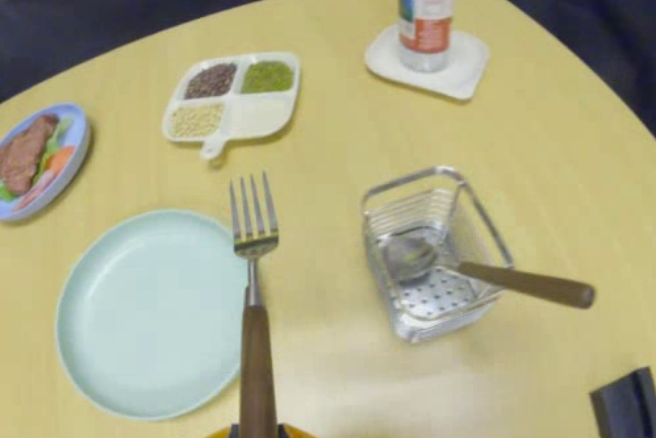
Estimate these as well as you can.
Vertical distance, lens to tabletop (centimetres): 32.0
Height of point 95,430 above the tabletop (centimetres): 0.0
